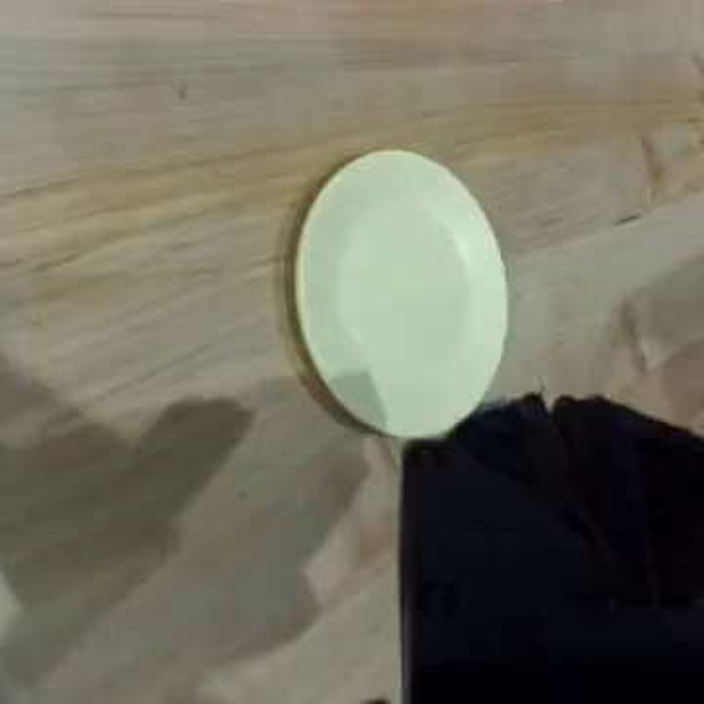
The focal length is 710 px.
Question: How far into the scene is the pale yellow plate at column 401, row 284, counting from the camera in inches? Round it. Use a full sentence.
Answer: In this image, the depth of the pale yellow plate at column 401, row 284 is roughly 11 inches.

